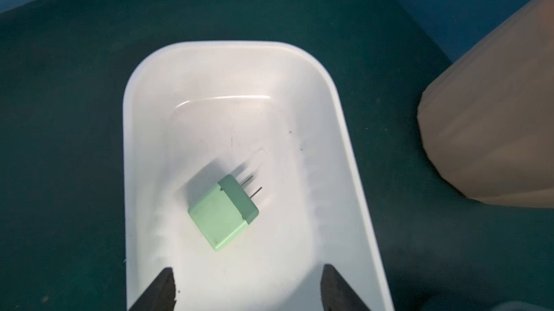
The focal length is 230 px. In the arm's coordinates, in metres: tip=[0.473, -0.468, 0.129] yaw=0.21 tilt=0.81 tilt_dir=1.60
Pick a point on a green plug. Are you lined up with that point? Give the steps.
Green plug: at (222, 218)
Going straight down, the gripper lands at: (227, 241)
Error right in the image ≈ -0.005 m
Error up in the image ≈ 0.016 m
Image right, in the arm's axes = (cos(yaw), sin(yaw)) = (cos(0.21), sin(0.21)) = (0.978, 0.208)
Image up, in the arm's axes = (-sin(yaw), cos(yaw)) = (-0.208, 0.978)
Move = error right × image right + error up × image up = -0.005 × (0.978, 0.208) + 0.016 × (-0.208, 0.978) = (-0.008, 0.015) m
Goal = tip + move = (0.473, -0.468) + (-0.008, 0.015) = (0.465, -0.453) m
Length of the move = √((-0.008)² + 0.015²) = 0.017 m
Lined up (within 0.02 m)? 0.017 < 0.02, so yes
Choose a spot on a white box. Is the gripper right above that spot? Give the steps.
White box: at (136, 165)
Going straight down, the gripper lands at: (227, 241)
Error right in the image ≈ -0.064 m
Error up in the image ≈ 0.047 m
Image right, in the arm's axes = (cos(yaw), sin(yaw)) = (cos(0.21), sin(0.21)) = (0.978, 0.208)
Image up, in the arm's axes = (-sin(yaw), cos(yaw)) = (-0.208, 0.978)
Move = error right × image right + error up × image up = -0.064 × (0.978, 0.208) + 0.047 × (-0.208, 0.978) = (-0.072, 0.033) m
Goal = tip + move = (0.473, -0.468) + (-0.072, 0.033) = (0.401, -0.435) m
Length of the move = √((-0.072)² + 0.033²) = 0.079 m
Lined up (within 0.02 m)? 0.079 ≥ 0.02, so no
